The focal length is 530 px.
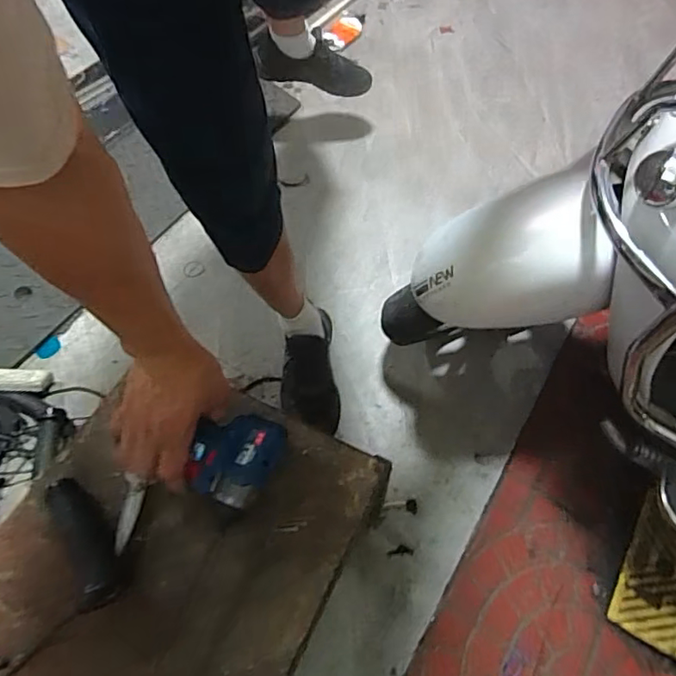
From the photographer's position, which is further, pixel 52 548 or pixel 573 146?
pixel 573 146

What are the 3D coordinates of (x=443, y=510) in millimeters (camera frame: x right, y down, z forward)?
(191, 298, 950)

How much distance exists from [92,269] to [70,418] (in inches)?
28.44

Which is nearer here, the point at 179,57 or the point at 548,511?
the point at 179,57

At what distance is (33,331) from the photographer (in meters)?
1.16

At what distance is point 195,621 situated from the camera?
1.857 feet

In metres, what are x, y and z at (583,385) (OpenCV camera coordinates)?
(0.489, 0.091, 1.017)

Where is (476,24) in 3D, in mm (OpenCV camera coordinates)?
(458, -1030, 1625)

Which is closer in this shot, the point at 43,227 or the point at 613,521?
the point at 43,227

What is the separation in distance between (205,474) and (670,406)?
61.7 cm

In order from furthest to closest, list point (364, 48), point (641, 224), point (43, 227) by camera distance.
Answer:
point (364, 48) > point (641, 224) > point (43, 227)

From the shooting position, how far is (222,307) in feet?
3.80

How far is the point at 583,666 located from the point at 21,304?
122.7 cm

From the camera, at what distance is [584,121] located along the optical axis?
54.02 inches

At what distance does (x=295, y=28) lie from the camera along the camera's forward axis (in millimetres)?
1086

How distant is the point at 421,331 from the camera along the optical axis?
0.86m

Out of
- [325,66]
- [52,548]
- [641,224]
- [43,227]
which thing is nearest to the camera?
[43,227]

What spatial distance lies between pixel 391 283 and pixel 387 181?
12.57 inches

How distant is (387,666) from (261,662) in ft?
1.28

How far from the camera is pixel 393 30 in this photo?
1633 millimetres

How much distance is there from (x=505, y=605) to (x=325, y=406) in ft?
1.46

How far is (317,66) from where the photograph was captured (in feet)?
3.95

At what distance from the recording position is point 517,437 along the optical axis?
3.255 ft
